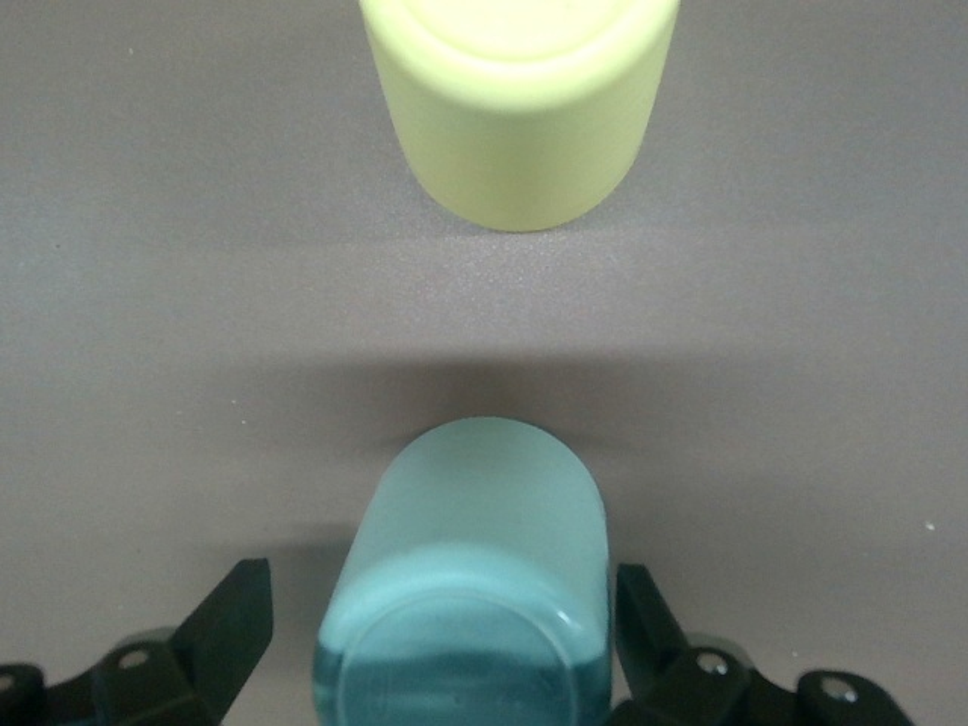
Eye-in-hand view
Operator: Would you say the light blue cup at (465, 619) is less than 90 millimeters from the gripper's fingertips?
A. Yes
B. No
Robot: A. Yes
